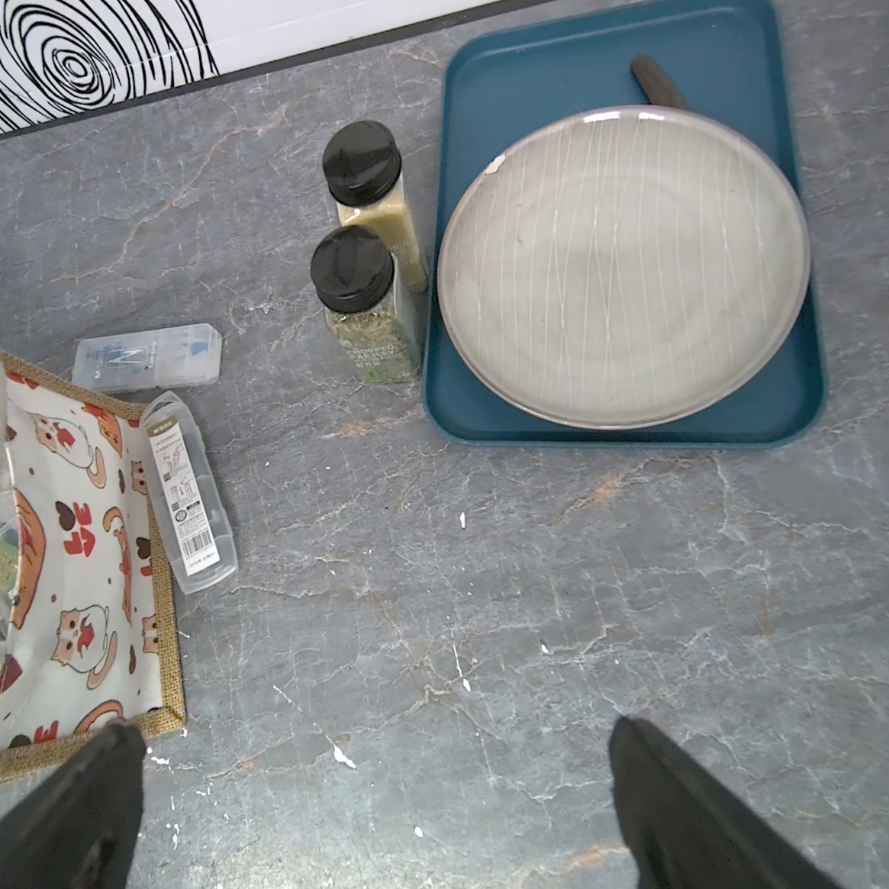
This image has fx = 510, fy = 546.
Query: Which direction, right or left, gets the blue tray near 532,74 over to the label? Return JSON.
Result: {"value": "left"}
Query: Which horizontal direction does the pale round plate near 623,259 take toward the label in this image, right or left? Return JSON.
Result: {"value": "left"}
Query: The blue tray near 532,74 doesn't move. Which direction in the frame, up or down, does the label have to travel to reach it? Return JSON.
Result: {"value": "up"}
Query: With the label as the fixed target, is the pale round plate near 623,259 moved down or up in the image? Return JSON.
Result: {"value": "down"}
